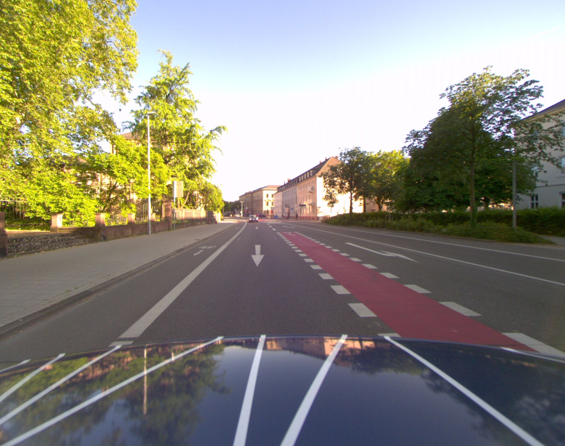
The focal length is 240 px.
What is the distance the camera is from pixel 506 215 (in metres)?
19.1

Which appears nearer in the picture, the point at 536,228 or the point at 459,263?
the point at 459,263

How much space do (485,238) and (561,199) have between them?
26.2 m

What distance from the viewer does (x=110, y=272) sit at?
6396 millimetres

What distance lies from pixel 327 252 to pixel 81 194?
1548 centimetres

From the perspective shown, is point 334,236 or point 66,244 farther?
point 334,236

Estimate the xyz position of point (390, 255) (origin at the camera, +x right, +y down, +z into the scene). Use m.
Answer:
(4.01, 1.22, 9.43)

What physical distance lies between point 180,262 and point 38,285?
12.1ft

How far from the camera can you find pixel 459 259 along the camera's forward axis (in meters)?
8.98

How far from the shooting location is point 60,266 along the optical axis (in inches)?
269

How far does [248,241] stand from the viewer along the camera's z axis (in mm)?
14593

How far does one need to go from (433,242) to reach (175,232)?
17.8m

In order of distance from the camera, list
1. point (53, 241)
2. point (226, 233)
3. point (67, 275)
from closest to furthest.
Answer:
1. point (67, 275)
2. point (53, 241)
3. point (226, 233)

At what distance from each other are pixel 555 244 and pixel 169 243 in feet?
66.7

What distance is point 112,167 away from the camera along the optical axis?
46.4 ft

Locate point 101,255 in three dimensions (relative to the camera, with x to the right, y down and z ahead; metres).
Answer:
(-7.02, 1.25, 8.80)

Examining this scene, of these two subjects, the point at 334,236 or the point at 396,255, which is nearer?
the point at 396,255

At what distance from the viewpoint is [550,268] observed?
7717 mm

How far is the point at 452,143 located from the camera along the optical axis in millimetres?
15298

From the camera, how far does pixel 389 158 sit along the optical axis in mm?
47250

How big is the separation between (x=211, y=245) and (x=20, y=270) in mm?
7462

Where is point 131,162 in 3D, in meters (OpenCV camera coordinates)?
(-10.40, -4.16, 15.59)

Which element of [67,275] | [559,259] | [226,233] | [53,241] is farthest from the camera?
[226,233]
